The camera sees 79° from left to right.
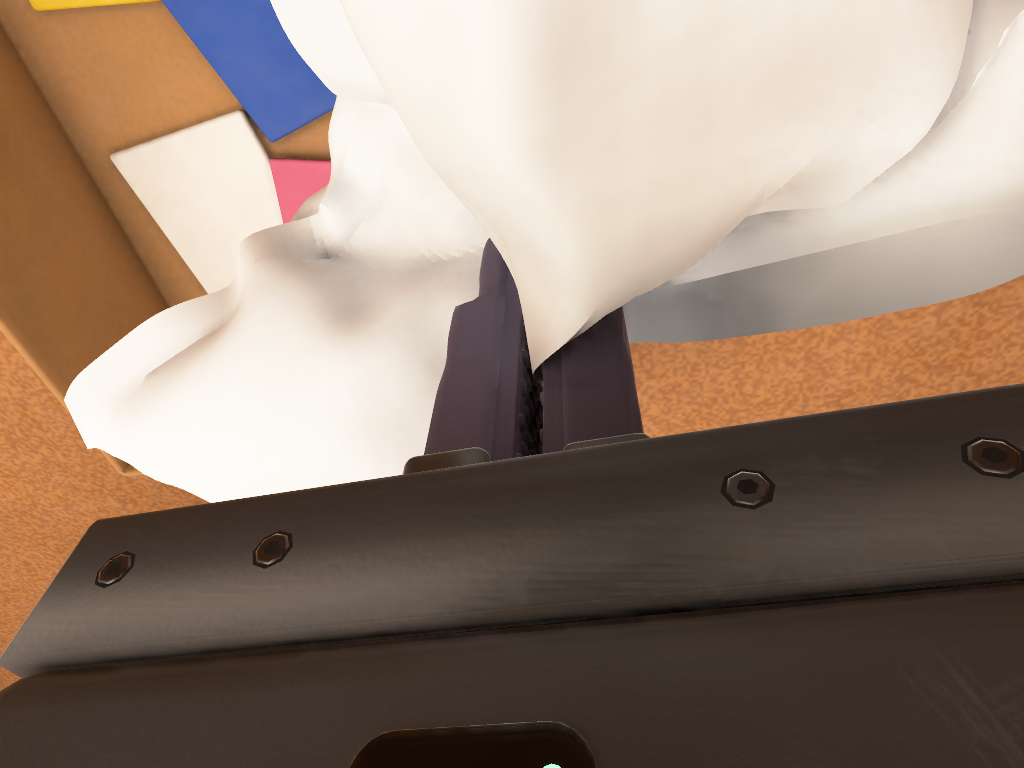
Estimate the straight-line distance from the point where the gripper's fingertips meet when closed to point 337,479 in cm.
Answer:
8.0

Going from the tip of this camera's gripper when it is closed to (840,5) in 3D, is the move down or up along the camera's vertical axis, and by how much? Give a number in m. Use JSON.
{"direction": "up", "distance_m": 0.017}

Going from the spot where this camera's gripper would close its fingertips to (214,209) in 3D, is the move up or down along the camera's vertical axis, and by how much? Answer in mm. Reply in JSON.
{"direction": "up", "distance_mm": 134}

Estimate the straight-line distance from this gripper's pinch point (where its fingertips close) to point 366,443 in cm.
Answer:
6.6

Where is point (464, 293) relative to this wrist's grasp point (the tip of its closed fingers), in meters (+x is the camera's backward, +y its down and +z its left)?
(-0.010, 0.007, 0.020)

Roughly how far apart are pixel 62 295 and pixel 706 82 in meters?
0.61

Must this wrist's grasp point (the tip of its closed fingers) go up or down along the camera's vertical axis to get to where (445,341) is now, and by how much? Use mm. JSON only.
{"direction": "down", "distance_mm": 19}

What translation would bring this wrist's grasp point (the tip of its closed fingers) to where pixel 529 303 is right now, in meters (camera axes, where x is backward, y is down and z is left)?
(0.051, 0.017, 0.005)

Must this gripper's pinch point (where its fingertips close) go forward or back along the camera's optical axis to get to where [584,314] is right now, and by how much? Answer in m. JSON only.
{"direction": "back", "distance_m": 0.062}

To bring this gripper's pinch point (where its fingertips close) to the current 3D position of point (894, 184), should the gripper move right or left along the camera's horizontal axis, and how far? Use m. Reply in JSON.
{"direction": "right", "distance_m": 0.050}

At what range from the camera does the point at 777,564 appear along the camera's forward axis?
0.05 metres

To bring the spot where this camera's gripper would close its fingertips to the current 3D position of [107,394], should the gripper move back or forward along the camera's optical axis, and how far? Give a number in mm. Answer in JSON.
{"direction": "forward", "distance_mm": 42}

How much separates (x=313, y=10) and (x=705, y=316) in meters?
0.10

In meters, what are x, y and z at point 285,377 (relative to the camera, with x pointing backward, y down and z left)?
(-0.164, -0.002, 0.060)

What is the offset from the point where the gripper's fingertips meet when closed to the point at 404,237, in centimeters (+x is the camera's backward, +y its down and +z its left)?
(-3.0, -1.2, 3.9)

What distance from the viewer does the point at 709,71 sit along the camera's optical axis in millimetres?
78

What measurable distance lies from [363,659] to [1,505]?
45.68 inches

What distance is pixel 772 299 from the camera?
0.401 ft

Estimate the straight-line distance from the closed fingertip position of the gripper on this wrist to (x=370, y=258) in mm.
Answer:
59

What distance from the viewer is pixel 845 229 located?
0.10 meters
